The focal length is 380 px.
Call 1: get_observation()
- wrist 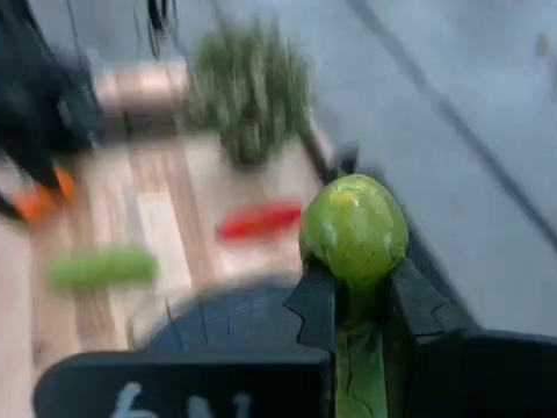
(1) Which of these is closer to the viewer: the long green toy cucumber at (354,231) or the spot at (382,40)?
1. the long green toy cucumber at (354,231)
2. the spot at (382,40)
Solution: 1
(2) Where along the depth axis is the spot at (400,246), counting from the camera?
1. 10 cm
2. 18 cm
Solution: 1
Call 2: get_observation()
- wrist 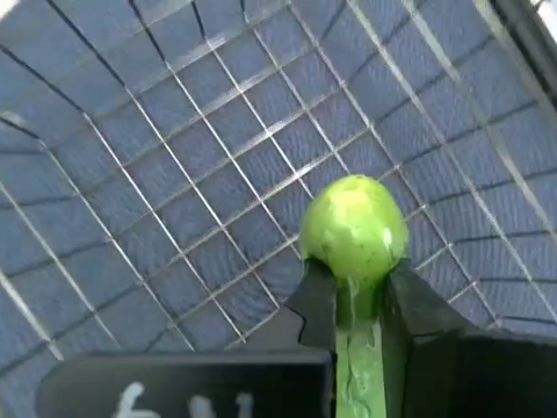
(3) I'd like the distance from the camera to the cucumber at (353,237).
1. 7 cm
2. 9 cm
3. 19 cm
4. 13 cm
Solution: 2
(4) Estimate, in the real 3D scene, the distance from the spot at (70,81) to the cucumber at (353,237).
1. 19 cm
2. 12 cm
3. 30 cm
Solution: 1
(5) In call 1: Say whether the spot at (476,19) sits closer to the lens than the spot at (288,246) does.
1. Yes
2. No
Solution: 2
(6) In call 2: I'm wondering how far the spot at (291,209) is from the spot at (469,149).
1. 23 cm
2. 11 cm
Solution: 2
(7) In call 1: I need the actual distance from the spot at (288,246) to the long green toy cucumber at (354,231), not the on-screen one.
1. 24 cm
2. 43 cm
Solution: 2
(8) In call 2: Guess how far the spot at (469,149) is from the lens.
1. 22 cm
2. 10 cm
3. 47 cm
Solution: 1
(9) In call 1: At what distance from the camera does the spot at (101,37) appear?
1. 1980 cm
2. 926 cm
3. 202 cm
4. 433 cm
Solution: 3
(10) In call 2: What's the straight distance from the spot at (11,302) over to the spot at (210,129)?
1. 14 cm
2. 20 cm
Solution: 1
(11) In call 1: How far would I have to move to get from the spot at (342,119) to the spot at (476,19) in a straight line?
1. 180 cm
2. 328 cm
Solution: 1
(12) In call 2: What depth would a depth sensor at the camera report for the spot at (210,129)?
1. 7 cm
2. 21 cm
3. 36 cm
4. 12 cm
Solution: 2
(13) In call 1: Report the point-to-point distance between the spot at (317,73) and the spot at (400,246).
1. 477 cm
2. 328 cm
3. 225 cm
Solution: 3
